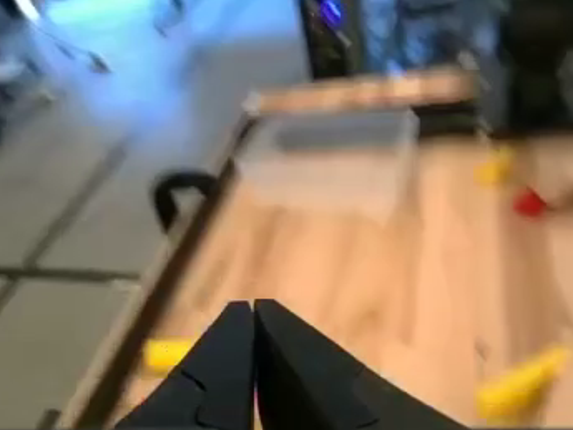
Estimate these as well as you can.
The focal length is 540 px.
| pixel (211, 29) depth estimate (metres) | 4.08 |
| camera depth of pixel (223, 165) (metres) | 0.74 |
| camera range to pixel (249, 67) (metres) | 3.35 |
